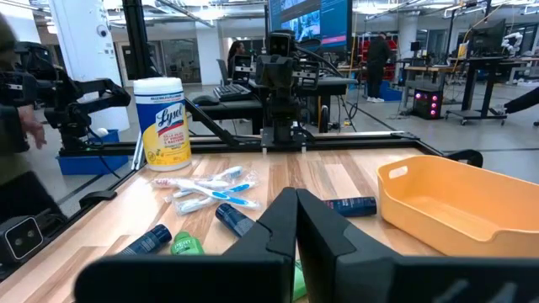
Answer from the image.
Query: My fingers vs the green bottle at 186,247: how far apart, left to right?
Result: 116 mm left
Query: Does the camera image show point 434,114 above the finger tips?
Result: yes
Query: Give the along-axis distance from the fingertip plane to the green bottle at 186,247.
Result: roughly 187 mm
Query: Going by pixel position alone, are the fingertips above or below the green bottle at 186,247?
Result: above
